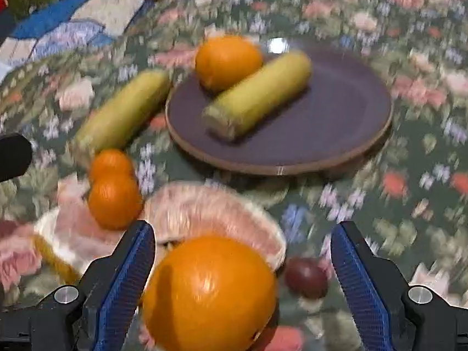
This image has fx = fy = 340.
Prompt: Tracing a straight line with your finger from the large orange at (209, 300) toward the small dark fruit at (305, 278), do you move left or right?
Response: Right.

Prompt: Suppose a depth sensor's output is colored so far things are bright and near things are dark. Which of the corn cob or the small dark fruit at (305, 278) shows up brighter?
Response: The corn cob.

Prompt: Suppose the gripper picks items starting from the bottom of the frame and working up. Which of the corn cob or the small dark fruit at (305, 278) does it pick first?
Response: The small dark fruit.

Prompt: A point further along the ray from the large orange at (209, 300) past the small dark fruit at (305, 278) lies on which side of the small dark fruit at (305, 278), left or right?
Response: Right.

